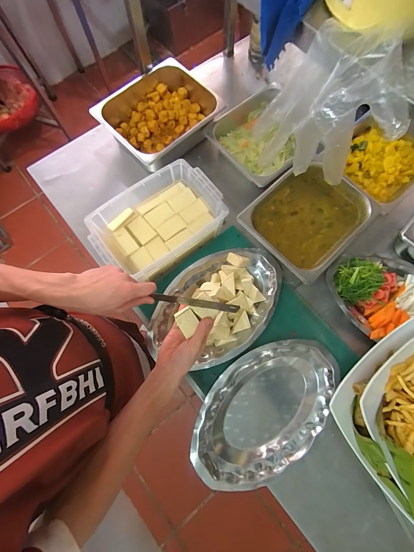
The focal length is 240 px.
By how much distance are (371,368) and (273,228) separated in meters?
0.434

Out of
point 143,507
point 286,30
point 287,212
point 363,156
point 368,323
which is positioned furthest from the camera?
point 143,507

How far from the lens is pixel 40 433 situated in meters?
0.271

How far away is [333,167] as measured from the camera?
41.3cm

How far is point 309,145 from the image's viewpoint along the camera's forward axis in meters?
0.410

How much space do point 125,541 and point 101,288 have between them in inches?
62.66

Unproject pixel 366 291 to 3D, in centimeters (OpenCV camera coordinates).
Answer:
(44.1, 4.2, 67.7)

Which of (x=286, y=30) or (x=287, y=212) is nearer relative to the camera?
(x=286, y=30)

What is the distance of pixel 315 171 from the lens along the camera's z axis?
2.624ft

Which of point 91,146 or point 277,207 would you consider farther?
point 91,146

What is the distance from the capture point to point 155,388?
17.45 inches

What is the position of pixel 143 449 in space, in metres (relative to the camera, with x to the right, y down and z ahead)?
(-0.389, 1.058, 1.498)

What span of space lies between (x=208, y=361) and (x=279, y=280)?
0.293 m

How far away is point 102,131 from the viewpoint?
34.49 inches

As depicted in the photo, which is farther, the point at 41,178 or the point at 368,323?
the point at 41,178

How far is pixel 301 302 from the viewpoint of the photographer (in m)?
0.691

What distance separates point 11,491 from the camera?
0.682ft

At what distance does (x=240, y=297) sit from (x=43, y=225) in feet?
6.540

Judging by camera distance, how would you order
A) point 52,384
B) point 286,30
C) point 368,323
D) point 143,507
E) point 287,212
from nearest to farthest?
point 52,384, point 286,30, point 368,323, point 287,212, point 143,507

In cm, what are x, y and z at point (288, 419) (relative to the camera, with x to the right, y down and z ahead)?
(19.8, 35.1, 59.9)

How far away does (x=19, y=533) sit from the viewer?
0.735 ft

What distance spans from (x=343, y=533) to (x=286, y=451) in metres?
0.236

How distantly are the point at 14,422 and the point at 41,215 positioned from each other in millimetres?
2178
